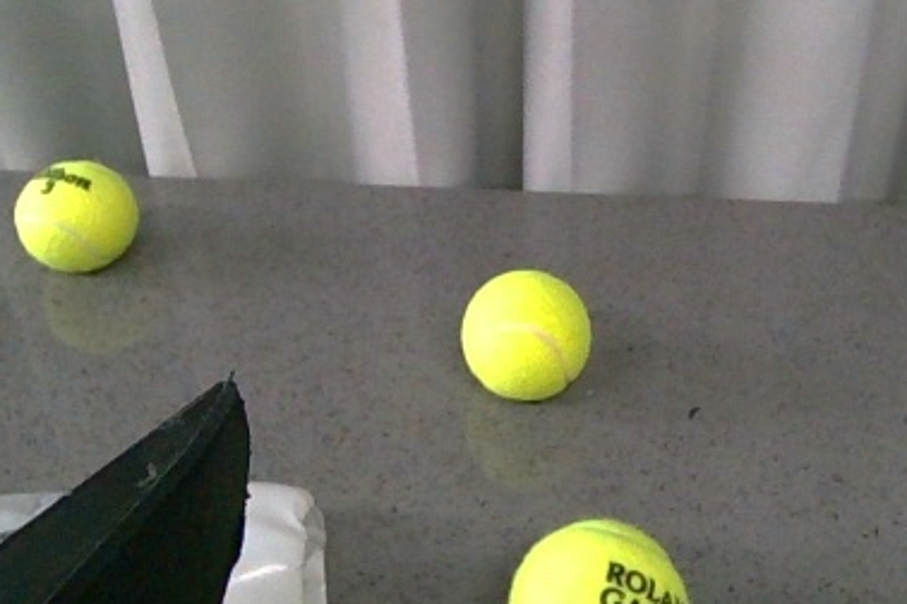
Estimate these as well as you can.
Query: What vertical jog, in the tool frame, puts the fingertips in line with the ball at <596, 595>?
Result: 0.221 meters down.
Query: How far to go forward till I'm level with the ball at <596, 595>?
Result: About 0.147 meters.
